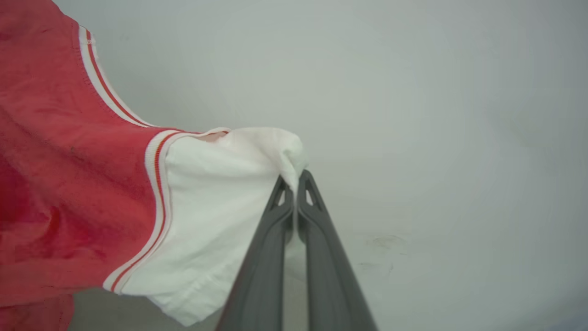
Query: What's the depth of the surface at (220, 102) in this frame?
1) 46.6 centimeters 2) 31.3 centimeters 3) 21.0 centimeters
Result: 1
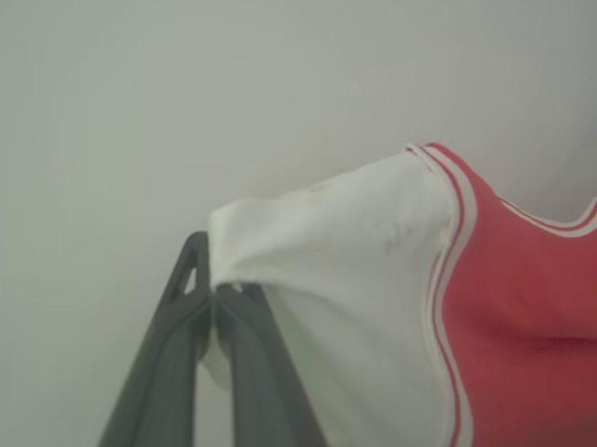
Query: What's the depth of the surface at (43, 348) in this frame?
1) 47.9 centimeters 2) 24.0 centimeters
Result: 2
